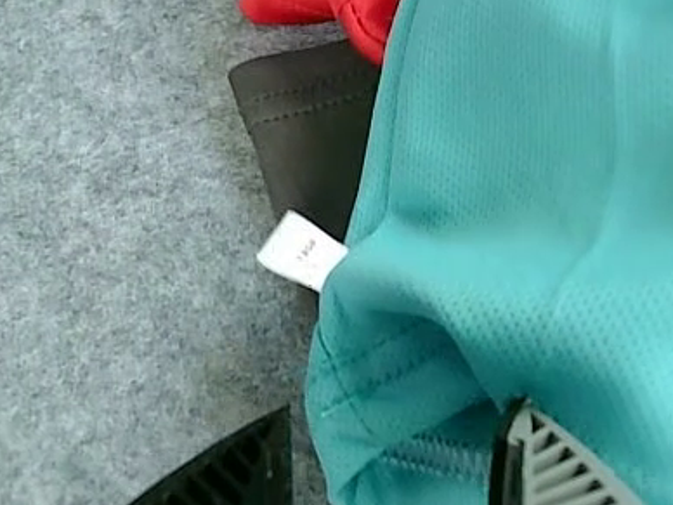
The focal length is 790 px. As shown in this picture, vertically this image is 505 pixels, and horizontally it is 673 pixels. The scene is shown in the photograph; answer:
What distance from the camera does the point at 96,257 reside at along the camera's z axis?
0.195 meters

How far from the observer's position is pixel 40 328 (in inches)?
7.36

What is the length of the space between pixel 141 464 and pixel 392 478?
60 mm

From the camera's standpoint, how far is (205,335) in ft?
0.603

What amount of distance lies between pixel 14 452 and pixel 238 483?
87 millimetres

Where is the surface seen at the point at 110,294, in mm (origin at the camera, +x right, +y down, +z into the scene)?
(-55, 10, 190)

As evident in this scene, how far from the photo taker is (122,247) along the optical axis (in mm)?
196

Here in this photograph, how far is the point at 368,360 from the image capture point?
14.2cm

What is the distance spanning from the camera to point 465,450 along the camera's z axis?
0.468ft

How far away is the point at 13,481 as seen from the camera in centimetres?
17.1

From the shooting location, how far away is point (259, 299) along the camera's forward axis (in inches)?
7.37

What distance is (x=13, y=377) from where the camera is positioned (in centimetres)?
18.2

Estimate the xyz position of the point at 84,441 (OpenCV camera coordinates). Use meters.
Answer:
(-0.057, 0.042, 0.174)

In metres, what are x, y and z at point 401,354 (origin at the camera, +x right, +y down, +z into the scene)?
(0.012, 0.018, 0.141)

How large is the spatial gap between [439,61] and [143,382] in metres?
0.096

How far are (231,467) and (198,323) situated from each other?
7.3 centimetres
